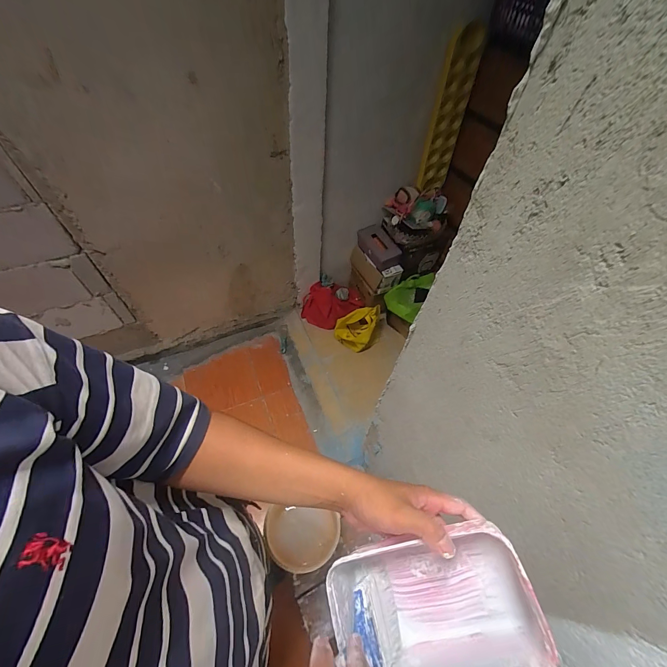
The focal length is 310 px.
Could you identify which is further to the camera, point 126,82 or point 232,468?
point 126,82

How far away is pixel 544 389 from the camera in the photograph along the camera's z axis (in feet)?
1.40

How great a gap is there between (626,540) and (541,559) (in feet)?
0.62

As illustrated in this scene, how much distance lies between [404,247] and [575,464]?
123.2cm

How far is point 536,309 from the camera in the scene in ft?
1.32

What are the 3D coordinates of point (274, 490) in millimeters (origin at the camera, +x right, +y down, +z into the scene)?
(-68, 182, 361)

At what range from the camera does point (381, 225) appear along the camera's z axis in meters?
1.63

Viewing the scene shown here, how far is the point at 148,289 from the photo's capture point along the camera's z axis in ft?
4.39

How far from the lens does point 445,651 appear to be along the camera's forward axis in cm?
31.1

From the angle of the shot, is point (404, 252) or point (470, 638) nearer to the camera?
point (470, 638)

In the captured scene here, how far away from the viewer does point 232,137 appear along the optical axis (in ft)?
3.04

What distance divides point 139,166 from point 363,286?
43.74 inches

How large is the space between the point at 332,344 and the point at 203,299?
690mm

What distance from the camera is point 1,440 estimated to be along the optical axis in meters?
0.17

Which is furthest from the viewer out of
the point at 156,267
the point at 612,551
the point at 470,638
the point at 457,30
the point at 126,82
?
the point at 156,267

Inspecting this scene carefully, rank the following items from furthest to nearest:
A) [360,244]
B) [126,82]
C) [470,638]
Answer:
[360,244], [126,82], [470,638]

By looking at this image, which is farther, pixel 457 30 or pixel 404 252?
pixel 404 252

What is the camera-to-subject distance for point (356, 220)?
164.3 cm

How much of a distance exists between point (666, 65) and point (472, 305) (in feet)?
1.02

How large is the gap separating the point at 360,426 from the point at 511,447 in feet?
3.11

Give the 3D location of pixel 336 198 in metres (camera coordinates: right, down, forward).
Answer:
(0.016, -0.650, 1.509)

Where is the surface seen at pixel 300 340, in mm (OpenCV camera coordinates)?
(-180, 38, 1707)

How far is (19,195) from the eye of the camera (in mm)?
870
